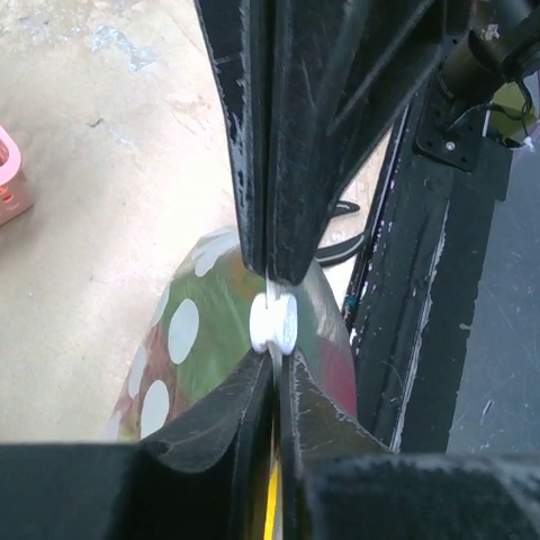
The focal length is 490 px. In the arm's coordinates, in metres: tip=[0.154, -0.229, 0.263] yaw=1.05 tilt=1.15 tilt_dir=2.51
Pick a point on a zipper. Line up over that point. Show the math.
Zipper: at (273, 321)
Going straight down, the gripper lands at: (216, 395)
Gap right in the image: about -0.006 m (measured parallel to the ground, though from here the point appears right of the landing spot)
Gap up in the image: about 0.005 m
Image right, in the arm's axes = (cos(yaw), sin(yaw)) = (cos(1.05), sin(1.05)) = (0.498, 0.867)
Image up, in the arm's axes = (-sin(yaw), cos(yaw)) = (-0.867, 0.498)
Move = gap right * image right + gap up * image up = -0.006 * (0.498, 0.867) + 0.005 * (-0.867, 0.498) = (-0.007, -0.003) m
Goal = tip + move = (0.154, -0.229) + (-0.007, -0.003) = (0.147, -0.232) m
Distance to move = sqrt((-0.007)^2 + (-0.003)^2) = 0.008 m
Already lined up (within 0.02 m)? 0.008 < 0.02, so yes
